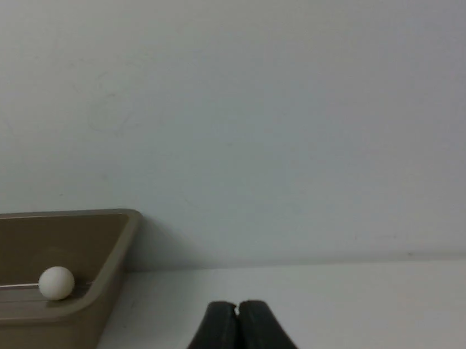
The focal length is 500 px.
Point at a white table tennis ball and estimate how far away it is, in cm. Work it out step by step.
Location: (56, 283)
Edges: (39, 283), (74, 283)
Apparent span = 74 − 39 = 35 px
Real span ≈ 3.9 cm
Depth = focal length × real span ÷ apparent span = 500 × 3.9 ÷ 35 = 55.7 cm
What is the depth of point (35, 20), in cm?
54.9
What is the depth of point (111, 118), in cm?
58.8
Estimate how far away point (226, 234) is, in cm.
64.0
